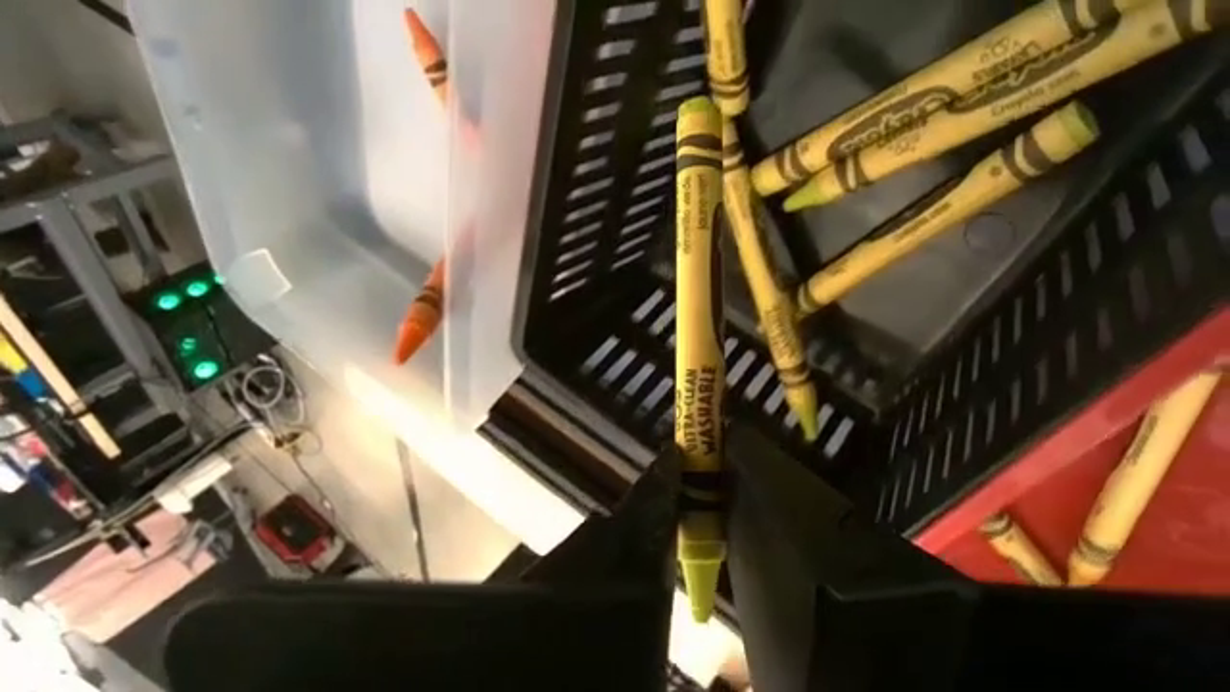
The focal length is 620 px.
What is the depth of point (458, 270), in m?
0.153
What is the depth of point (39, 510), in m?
2.870
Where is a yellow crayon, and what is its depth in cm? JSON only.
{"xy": [1061, 135], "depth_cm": 11.4}
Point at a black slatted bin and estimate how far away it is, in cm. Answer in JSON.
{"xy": [981, 339], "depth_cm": 14.3}
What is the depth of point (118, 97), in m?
2.691
